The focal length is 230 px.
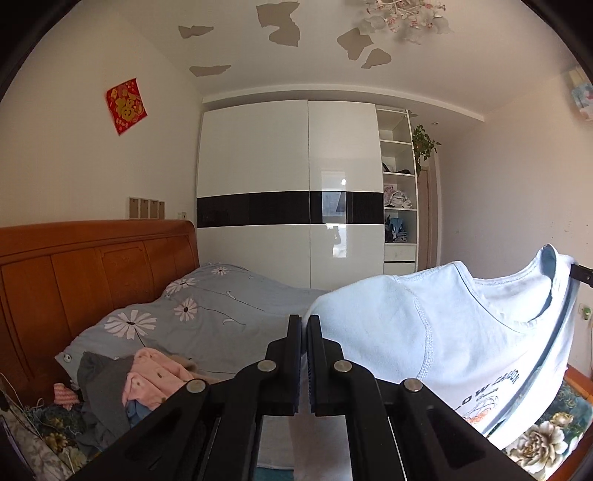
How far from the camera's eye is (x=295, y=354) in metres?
0.086

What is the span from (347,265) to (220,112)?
1976mm

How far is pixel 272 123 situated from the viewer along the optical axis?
6.041 feet

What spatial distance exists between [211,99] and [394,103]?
1935 mm

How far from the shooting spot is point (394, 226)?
2.210m

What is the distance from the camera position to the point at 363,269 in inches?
80.46

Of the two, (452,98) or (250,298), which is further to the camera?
(452,98)

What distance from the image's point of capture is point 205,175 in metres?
1.947

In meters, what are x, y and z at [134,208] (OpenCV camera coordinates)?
(-1.039, -0.326, 1.130)

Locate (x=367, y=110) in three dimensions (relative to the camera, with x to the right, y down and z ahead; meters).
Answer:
(0.650, -1.445, 1.786)

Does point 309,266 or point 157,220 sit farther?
point 309,266

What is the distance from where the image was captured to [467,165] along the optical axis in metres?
2.249

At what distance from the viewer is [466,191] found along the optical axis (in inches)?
93.32

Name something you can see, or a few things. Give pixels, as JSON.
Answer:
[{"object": "pale blue cotton T-shirt", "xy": [463, 333]}]

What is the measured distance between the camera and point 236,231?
2.008 meters

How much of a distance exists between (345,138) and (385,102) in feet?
2.500

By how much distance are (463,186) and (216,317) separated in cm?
326.4

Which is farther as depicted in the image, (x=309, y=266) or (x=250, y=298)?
(x=309, y=266)
